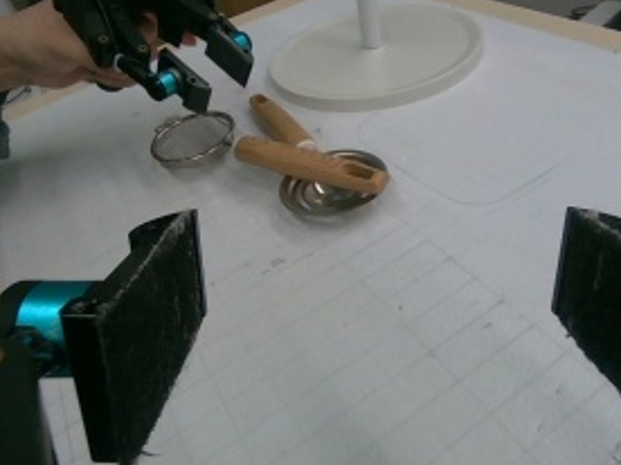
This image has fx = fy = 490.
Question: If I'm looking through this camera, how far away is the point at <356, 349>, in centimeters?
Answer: 24.5cm

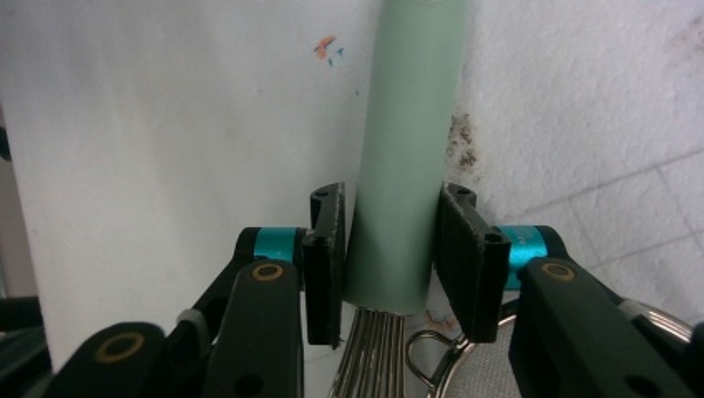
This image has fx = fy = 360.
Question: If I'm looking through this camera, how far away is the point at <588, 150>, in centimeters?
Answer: 10.3cm

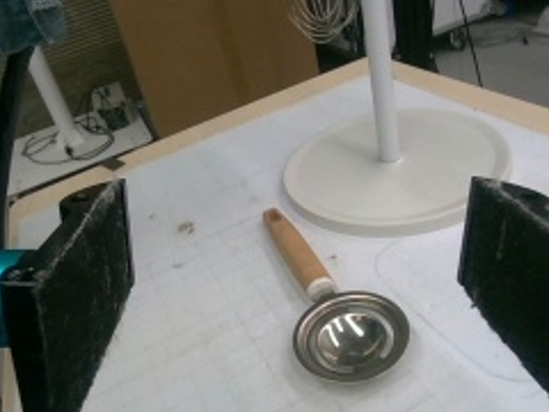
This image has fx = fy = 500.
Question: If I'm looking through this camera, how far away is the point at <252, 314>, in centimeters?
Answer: 37.0cm

